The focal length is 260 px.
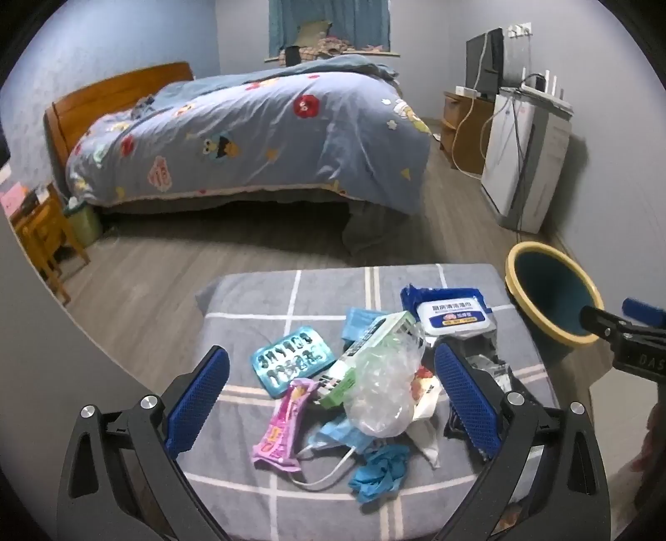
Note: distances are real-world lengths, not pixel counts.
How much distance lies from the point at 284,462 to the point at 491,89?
1.730 m

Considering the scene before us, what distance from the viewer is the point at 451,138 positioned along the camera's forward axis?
139.1 cm

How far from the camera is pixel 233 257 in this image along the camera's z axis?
83.6 cm

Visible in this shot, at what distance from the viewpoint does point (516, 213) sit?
87.6 centimetres

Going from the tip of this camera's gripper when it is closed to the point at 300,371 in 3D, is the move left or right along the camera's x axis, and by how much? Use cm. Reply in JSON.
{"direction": "left", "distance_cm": 4.0}

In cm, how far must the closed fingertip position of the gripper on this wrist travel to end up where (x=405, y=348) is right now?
13.3

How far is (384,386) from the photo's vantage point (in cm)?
18.8

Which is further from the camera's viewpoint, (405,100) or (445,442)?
(405,100)

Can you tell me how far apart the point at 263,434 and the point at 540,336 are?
43.1 cm

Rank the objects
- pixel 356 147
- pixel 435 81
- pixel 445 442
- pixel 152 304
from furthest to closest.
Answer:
1. pixel 435 81
2. pixel 152 304
3. pixel 356 147
4. pixel 445 442

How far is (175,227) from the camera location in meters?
1.015

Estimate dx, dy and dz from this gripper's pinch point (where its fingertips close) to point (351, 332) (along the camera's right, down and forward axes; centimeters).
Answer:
(2.3, 3.9, 19.0)

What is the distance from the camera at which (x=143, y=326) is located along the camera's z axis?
2.058 ft

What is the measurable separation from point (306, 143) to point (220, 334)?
1.842 ft

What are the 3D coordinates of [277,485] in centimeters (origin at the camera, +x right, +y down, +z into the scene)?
(-6.0, 22.7, 20.2)

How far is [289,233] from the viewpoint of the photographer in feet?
3.021

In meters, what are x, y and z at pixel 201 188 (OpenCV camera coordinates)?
(-0.482, -0.316, 0.815)

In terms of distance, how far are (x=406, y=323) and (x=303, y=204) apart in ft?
2.963

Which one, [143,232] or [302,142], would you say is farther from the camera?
[143,232]

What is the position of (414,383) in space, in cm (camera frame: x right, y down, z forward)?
(8.8, 11.7, 24.7)

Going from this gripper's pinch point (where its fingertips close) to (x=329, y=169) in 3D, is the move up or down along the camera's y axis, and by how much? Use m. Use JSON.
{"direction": "up", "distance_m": 0.327}

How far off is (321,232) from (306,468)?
78.4 cm

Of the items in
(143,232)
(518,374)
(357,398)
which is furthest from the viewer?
(143,232)

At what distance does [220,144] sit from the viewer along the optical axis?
2.317 feet

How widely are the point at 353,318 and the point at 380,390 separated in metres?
0.147

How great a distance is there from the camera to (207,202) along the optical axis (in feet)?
2.937
